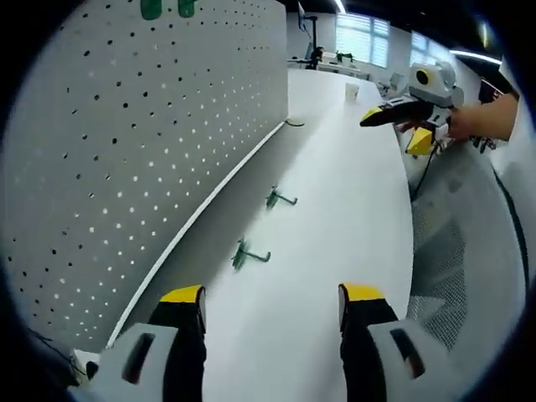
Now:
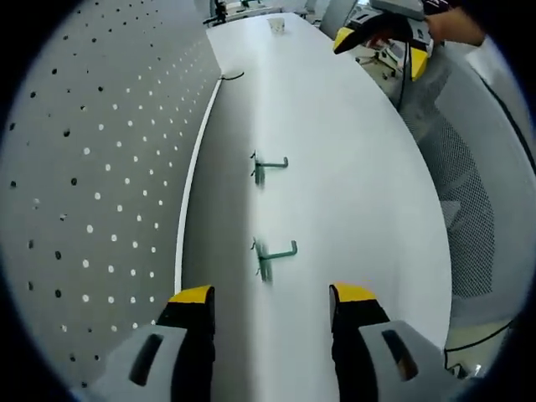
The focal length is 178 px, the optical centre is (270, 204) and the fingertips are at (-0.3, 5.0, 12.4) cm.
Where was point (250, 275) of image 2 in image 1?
[227, 257]
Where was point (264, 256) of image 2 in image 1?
[244, 250]
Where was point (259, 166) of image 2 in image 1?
[275, 195]
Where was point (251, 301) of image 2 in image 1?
[216, 277]
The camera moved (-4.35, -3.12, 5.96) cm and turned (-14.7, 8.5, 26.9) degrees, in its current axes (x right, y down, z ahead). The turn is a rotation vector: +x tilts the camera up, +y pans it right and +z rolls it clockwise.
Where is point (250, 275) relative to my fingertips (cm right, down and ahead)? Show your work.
In image 1: (227, 257)
Lens distortion: small
Corrected for the turn = (227, 257) rotated by (14.7, -8.5, -26.9) degrees = (220, 232)
Parallax in y = 232 - 275 = -43 px
Pixels from centre = 232 - 204 = 28 px
Depth = (focal length * move down - pixels from centre * move ahead) / parallax = (178 * (-3.12) - 28 * 5.96) / (-43) = (-555.36 - 166.88) / (-43) = -722.24 / (-43) = 16.8 cm
Right of the camera ~ -2.0 cm
Down from the camera ~ 7.2 cm
Offset = (right, down, depth) - fingertips = (-2.0, 7.2, 16.8) - (-0.3, 5.0, 12.4) = (-1.7, 2.2, 4.4) cm
Would closing now pinch that exact spot? no
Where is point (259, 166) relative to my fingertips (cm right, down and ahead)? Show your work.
In image 1: (275, 195)
Lens distortion: small
Corrected for the turn = (275, 195) rotated by (14.7, -8.5, -26.9) degrees = (233, 154)
Parallax in x = 233 - 259 = -26 px
Pixels from centre = 233 - 270 = -37 px
Depth = (focal length * move right - pixels from centre * move ahead) / parallax = (178 * (-4.35) - (-37) * 5.96) / (-26) = (-774.3 - (-220.52)) / (-26) = -553.78 / (-26) = 21.3 cm
Right of the camera = (x - centre x) * depth / focal length = (259 - 270) * 21.3 / 178 = -1.3 cm
Down from the camera = (y - centre y) * depth / focal length = (166 - 204) * 21.3 / 178 = -4.5 cm
Offset = (right, down, depth) - fingertips = (-1.3, -4.5, 21.3) - (-0.3, 5.0, 12.4) = (-1.0, -9.5, 8.9) cm
Would closing now pinch that exact spot? no
